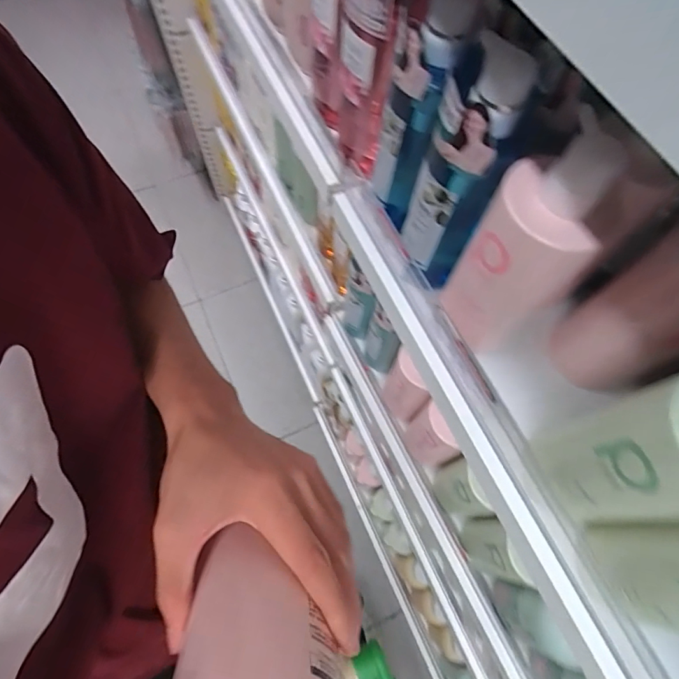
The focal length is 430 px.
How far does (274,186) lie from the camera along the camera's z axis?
89.5 centimetres

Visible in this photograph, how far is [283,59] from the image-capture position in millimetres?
556

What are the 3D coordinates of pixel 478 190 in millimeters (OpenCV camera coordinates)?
(111, -119, 342)

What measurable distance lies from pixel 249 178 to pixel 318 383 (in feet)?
2.006

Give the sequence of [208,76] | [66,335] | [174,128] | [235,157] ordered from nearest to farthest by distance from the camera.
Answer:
[66,335] → [208,76] → [235,157] → [174,128]

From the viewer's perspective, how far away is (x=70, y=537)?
0.275 meters

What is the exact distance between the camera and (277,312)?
136.1 centimetres

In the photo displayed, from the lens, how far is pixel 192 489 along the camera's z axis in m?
0.238

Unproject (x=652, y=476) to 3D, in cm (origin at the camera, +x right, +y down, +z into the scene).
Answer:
(18.2, 8.0, 25.0)

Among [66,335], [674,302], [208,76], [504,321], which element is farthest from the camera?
[208,76]

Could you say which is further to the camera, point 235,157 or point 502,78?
point 235,157

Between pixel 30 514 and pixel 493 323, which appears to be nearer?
pixel 30 514

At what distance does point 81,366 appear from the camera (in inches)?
9.72

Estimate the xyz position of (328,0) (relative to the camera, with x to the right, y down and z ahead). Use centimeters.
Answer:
(-1.1, -32.5, 41.2)

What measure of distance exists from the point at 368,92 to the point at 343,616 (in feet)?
1.399

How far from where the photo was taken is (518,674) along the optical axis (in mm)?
571

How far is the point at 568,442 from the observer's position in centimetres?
34.1

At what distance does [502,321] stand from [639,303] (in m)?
0.102

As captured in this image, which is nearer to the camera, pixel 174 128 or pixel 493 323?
pixel 493 323

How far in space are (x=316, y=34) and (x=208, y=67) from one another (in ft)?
2.452

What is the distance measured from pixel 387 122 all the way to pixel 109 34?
141.3 centimetres

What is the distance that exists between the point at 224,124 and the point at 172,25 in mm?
247

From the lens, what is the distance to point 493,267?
0.317 meters
